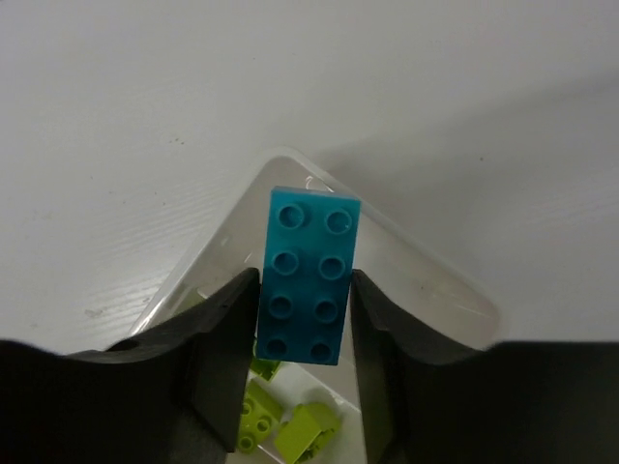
**Verify: point (595, 398) has smaller depth from the camera than point (520, 85).**
Yep

**What's the depth to point (517, 33) (centimeters)? A rough figure will do. Leave out the unit.**
26

**how far point (595, 398) from point (520, 85)
(in centimeters) A rough figure will do. Leave out the unit.**
28

**Checking: how far is point (243, 147) from my camera right now (centimeters)? A rough figure will do. Leave out the unit.**
27

**How far is point (412, 263) from me, looking through this camera (centimeters)? A rough figure will do. Leave out the unit.**
26

**At what distance from the camera does point (219, 97) appear (centimeters)? A rough figure will do. Leave out the unit.**
27

